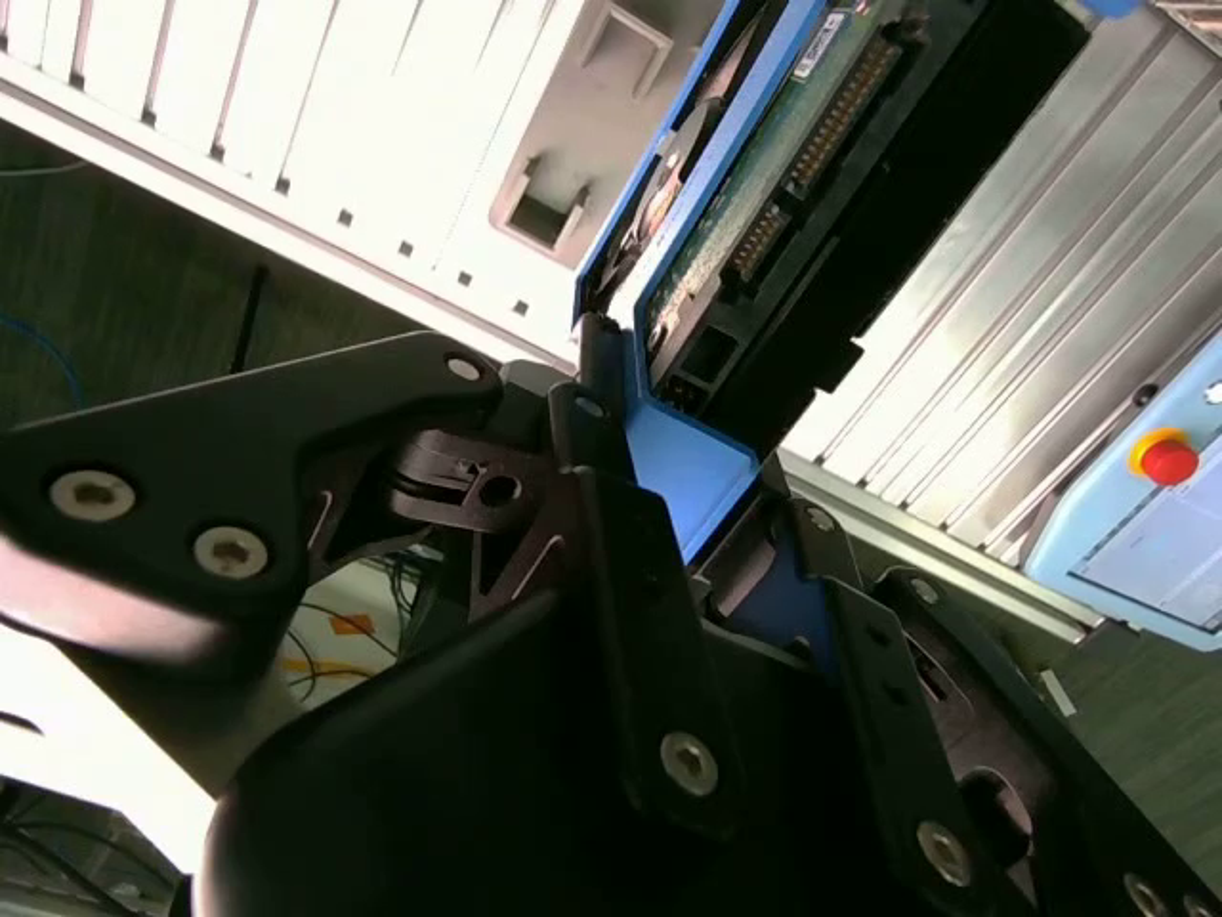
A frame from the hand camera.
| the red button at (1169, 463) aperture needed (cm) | 2.9 |
